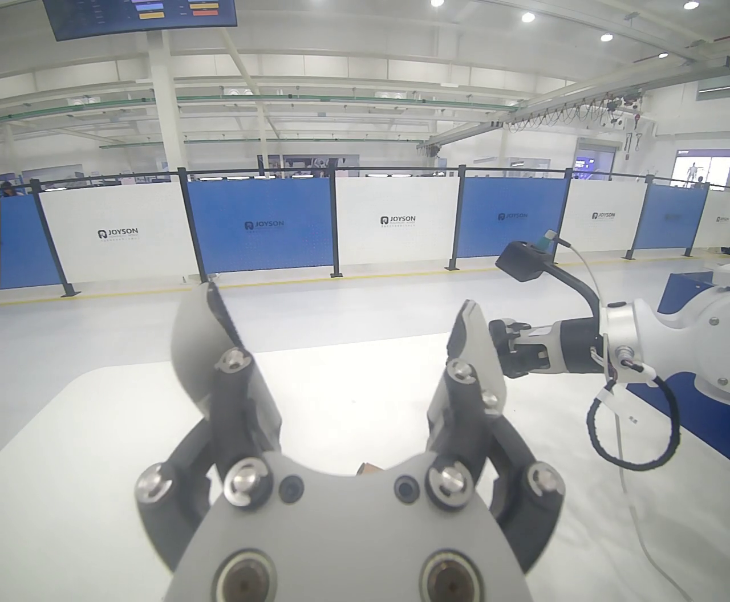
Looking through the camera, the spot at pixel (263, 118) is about 4.18 m away.
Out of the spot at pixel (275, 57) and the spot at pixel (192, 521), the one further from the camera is the spot at pixel (275, 57).
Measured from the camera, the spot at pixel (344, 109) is 4.43 m away.
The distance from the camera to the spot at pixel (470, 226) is 3.30 m.
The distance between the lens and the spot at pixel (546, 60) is 4.32 m.
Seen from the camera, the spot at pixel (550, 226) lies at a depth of 3.44 m.
